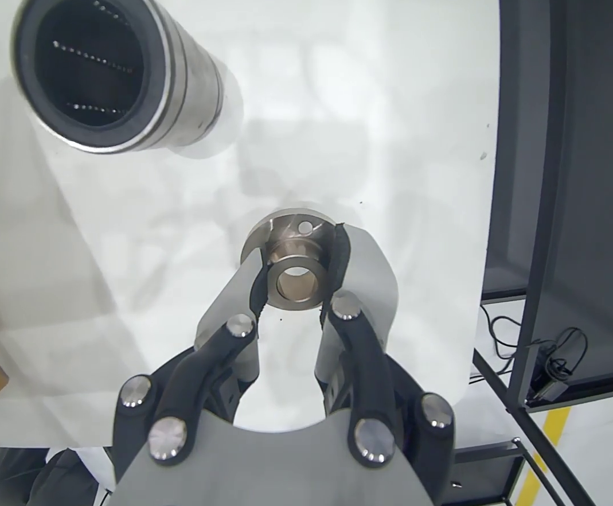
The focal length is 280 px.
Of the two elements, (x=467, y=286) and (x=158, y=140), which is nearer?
(x=158, y=140)

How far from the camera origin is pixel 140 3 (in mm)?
62

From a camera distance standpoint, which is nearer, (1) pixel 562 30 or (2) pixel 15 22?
(2) pixel 15 22

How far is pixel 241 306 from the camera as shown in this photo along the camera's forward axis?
9.3 cm

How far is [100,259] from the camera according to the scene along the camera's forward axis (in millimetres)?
163

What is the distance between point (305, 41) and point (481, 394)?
1282 mm

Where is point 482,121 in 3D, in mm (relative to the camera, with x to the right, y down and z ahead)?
(97, -72, 148)

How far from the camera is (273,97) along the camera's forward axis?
136 millimetres

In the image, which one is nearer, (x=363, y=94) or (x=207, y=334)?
(x=207, y=334)

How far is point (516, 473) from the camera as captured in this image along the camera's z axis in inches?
43.77

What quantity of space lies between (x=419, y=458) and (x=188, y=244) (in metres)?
0.152

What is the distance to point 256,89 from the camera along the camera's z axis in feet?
0.438

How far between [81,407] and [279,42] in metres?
0.319

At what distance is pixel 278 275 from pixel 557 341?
1.857 ft

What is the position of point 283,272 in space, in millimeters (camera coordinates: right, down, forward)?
(-11, 9, 123)

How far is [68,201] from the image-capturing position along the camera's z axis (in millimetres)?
147

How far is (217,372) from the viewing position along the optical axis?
0.075 m

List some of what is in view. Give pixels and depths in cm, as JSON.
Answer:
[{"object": "steel cylindrical bearing", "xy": [190, 98], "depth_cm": 8.8}, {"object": "small flanged metal bushing", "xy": [286, 226], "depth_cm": 12.4}]
